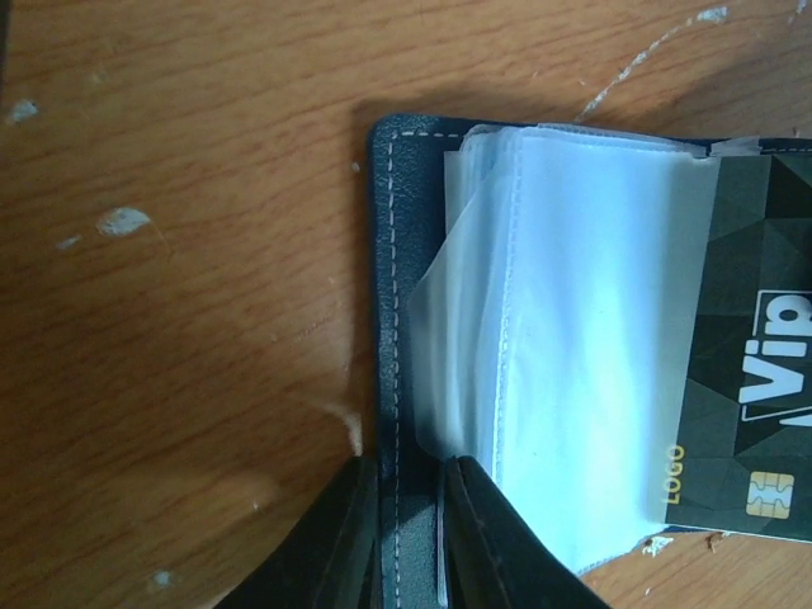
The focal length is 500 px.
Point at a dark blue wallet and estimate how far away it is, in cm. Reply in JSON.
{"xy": [407, 145], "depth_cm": 8.5}
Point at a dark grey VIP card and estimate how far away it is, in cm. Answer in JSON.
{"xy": [740, 472], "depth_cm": 10.9}
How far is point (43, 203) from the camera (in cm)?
6.9
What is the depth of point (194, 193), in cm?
7.7
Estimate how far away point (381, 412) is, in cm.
9.3
